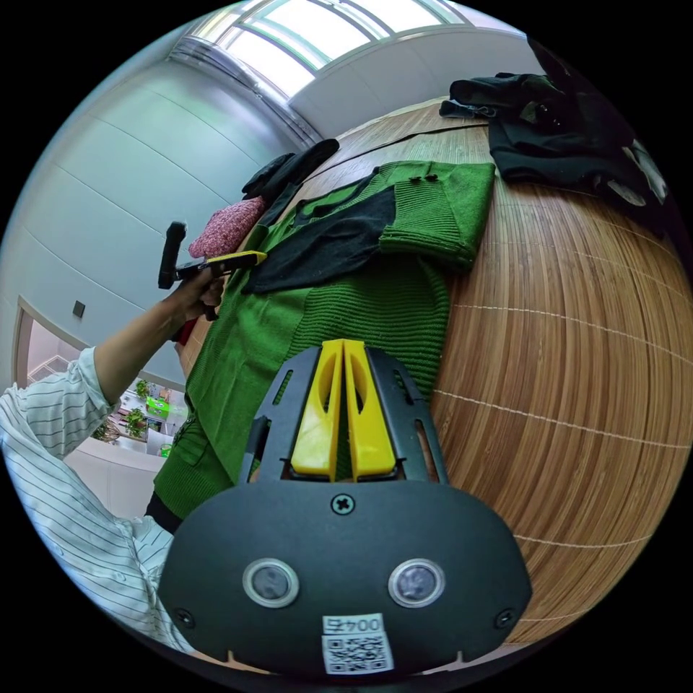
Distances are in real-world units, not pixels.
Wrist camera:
The distance from point x=432, y=328 to point x=324, y=248 is 0.20 meters.
The camera is separated from point x=421, y=515 by 0.04 meters.
Ranking point x=432, y=328 and point x=331, y=255 by depth, the farther comes out as point x=331, y=255.
Point x=464, y=193 is at a depth of 0.17 meters.
